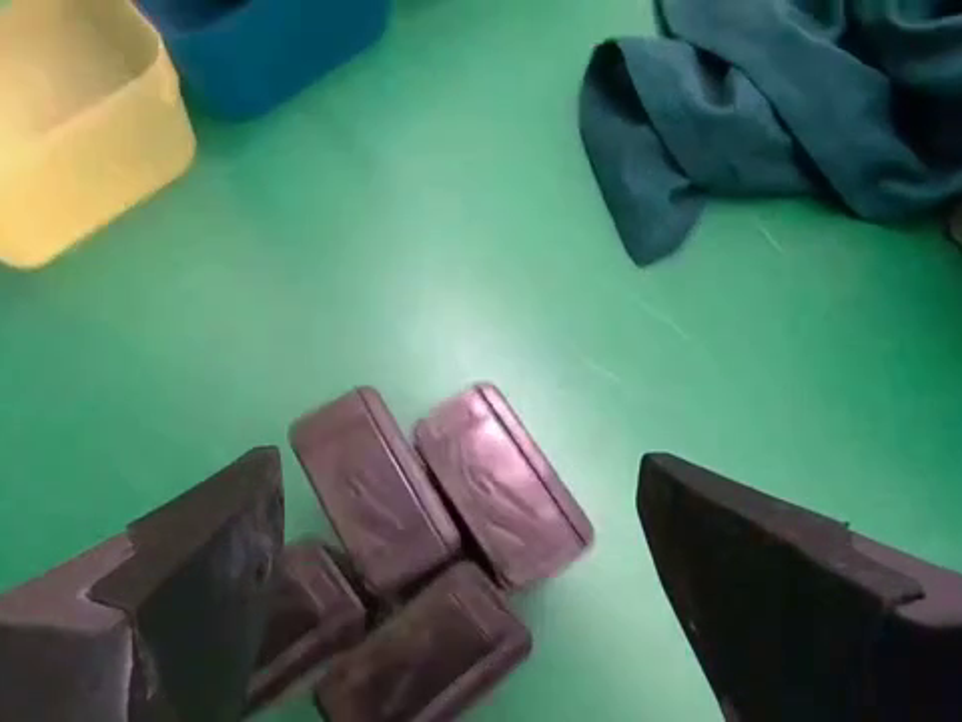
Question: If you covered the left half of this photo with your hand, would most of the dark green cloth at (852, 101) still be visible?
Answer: yes

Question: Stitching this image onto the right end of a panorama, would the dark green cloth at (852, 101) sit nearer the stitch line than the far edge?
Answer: no

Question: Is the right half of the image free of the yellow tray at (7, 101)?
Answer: yes

